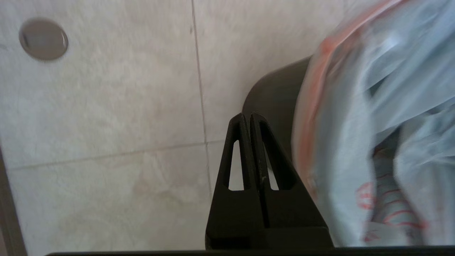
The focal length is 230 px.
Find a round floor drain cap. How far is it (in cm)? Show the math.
Pixel: (43, 38)
Edge pixels: (33, 57), (53, 21)
Size in the image = √((53 − 33)² + (57 − 21)²) = 41 px
Real size ≈ 6.1 cm
Distance = focal length × real size ÷ size in the image = 230 × 6.1 ÷ 41 = 34.2 cm
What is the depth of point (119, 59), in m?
0.371
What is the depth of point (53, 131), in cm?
35.8
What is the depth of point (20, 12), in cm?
33.0
